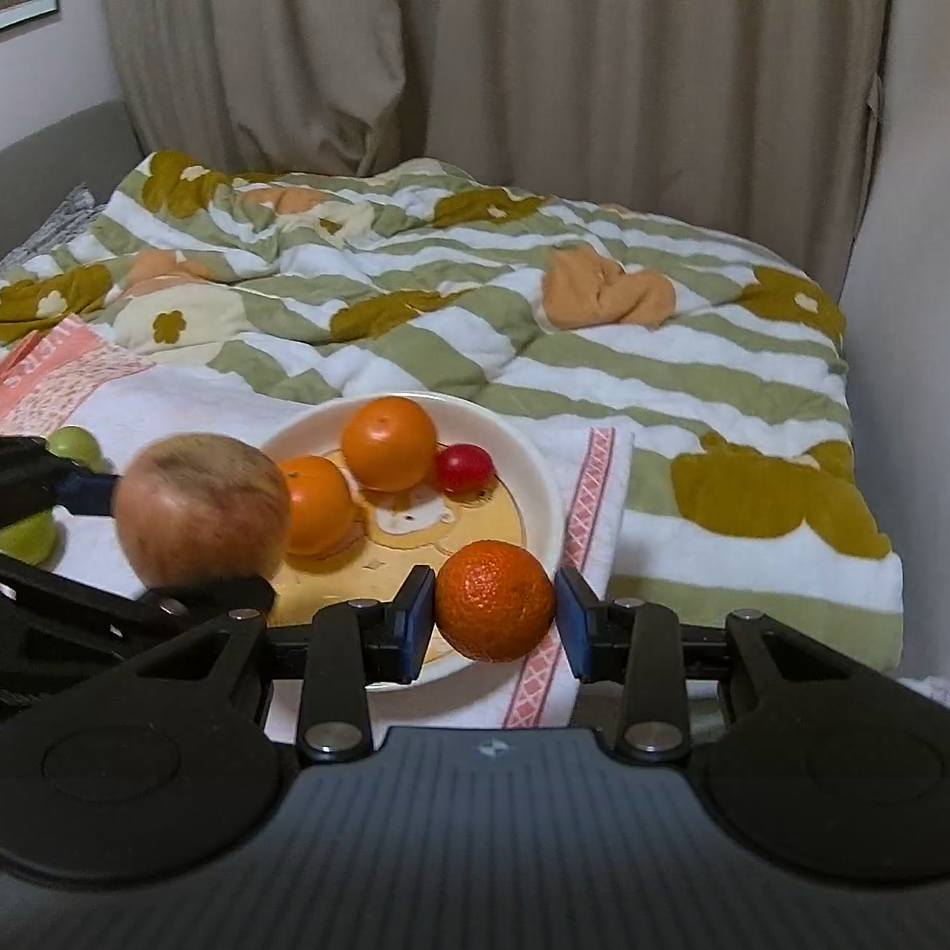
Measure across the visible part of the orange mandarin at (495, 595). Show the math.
Physical size ≈ 3.2 cm
Opposite edges: (495, 540), (495, 663)
Apparent size = 663 − 540 = 123 px
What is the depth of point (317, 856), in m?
0.038
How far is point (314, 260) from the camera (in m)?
0.918
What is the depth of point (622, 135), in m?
1.129
